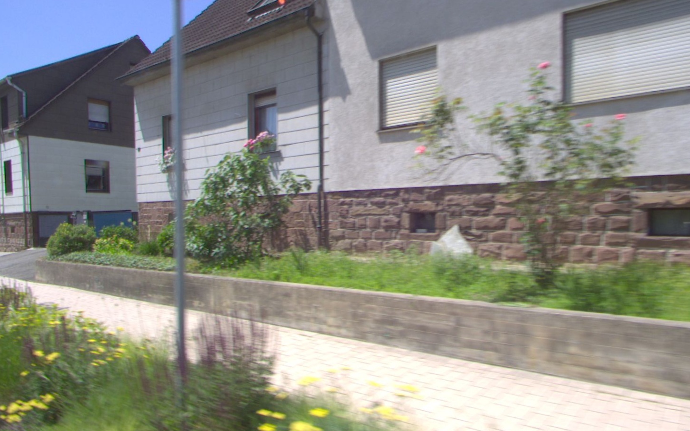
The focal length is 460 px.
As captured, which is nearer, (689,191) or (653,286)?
(653,286)

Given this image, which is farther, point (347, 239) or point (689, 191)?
point (347, 239)

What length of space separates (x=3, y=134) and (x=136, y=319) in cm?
2138

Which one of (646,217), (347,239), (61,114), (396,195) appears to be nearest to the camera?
(646,217)

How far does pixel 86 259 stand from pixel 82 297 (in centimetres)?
171

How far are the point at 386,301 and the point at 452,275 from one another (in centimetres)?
90

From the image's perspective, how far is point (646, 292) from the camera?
401 cm

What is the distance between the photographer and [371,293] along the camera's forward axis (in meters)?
5.55

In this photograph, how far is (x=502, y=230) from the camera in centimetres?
712

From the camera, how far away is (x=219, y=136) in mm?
12281

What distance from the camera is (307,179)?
9.76 metres

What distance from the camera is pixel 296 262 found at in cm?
726

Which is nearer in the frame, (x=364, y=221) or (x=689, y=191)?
(x=689, y=191)

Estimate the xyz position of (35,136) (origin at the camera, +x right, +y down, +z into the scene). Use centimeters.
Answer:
(-1320, -322, 2138)

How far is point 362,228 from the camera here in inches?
357

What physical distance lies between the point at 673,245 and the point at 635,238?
17.5 inches

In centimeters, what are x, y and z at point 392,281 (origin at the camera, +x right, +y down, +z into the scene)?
(61, 81, 584)

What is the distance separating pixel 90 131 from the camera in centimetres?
2296

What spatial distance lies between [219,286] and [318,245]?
2.66m

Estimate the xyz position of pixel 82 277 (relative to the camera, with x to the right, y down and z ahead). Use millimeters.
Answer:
(-5862, 1346, 11010)

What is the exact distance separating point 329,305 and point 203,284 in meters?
2.76

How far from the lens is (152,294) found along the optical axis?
892 cm

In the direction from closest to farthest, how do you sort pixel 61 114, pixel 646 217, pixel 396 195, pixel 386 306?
pixel 386 306, pixel 646 217, pixel 396 195, pixel 61 114
